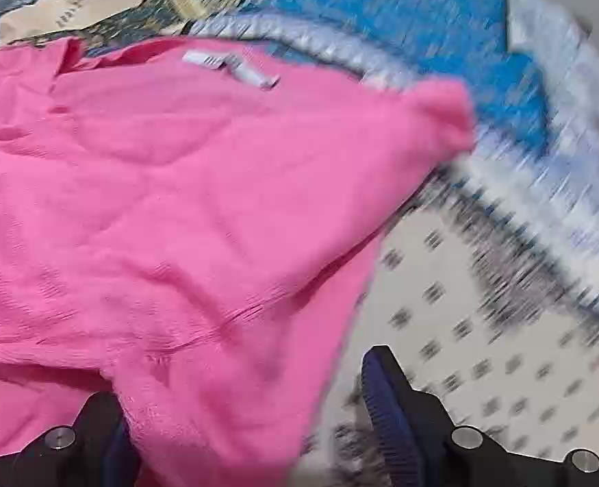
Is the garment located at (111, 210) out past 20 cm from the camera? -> Nope.
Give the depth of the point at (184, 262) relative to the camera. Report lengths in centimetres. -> Close to 11.8 cm.
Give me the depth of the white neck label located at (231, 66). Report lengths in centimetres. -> Somewhere near 20.9 cm.
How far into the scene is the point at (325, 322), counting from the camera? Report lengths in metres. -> It's roughly 0.128 m from the lens.
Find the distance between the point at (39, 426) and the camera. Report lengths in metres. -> Roughly 0.096 m from the viewpoint.
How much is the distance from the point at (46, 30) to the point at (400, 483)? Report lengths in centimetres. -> Close to 49.4 cm.
